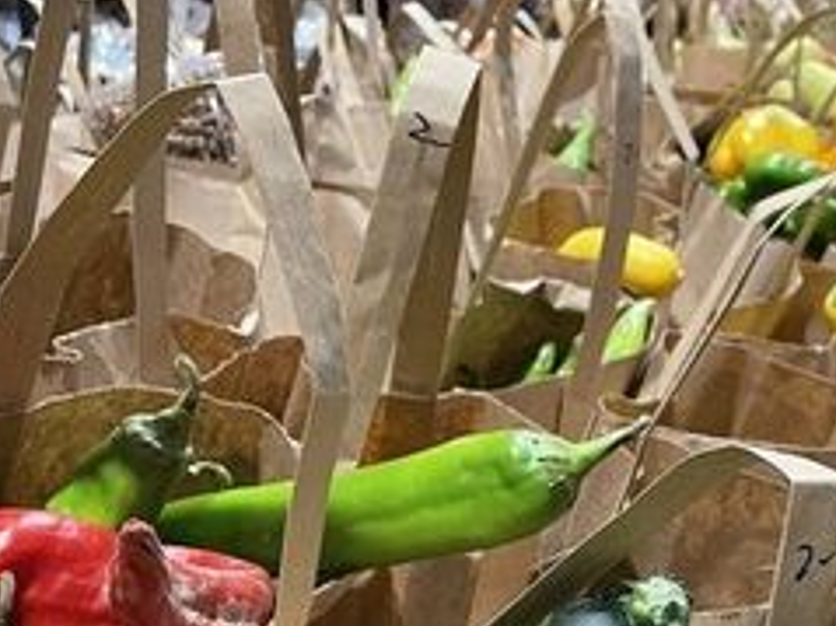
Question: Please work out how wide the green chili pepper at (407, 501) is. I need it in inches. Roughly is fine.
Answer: 2 inches.

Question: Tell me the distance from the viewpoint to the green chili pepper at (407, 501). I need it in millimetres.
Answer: 1206 millimetres.

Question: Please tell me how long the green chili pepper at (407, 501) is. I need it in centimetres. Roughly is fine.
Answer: 22 centimetres.

